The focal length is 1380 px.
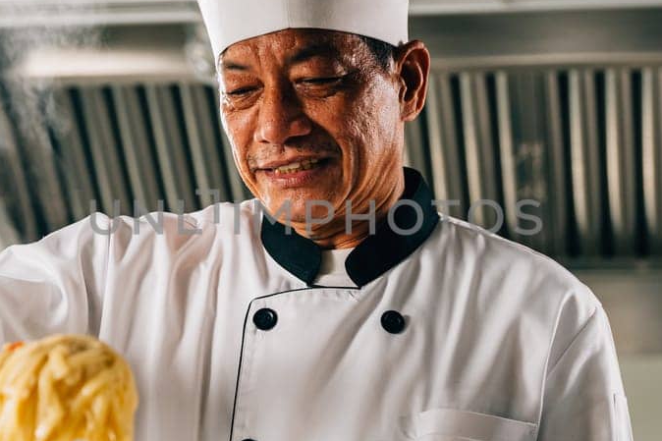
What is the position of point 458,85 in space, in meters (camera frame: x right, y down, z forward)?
(0.32, -0.34, 3.47)

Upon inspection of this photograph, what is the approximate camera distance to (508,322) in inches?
79.4

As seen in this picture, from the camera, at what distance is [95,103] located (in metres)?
3.37

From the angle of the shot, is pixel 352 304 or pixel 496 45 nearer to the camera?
pixel 352 304

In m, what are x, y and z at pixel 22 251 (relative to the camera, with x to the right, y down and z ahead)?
(-0.47, 0.05, 2.09)

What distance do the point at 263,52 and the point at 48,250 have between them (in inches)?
17.7

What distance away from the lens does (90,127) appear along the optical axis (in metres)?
3.38

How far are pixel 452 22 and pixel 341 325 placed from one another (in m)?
1.18

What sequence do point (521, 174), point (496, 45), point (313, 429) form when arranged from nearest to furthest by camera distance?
point (313, 429) → point (496, 45) → point (521, 174)

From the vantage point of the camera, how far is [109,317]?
207 cm

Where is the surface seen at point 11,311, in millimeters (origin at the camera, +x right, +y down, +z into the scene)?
(-467, 133, 2006)

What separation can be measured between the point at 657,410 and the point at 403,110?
2632 mm

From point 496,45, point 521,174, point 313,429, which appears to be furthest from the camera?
point 521,174

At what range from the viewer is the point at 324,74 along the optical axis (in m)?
2.00

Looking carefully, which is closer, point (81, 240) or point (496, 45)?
point (81, 240)

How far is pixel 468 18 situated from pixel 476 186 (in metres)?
0.71

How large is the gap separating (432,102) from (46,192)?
975 mm

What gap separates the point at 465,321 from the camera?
2029mm

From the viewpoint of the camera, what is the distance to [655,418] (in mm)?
4440

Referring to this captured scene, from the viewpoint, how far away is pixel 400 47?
210 centimetres

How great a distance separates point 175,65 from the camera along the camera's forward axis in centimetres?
301

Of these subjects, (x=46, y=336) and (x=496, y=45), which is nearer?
(x=46, y=336)

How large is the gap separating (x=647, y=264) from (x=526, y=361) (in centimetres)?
182
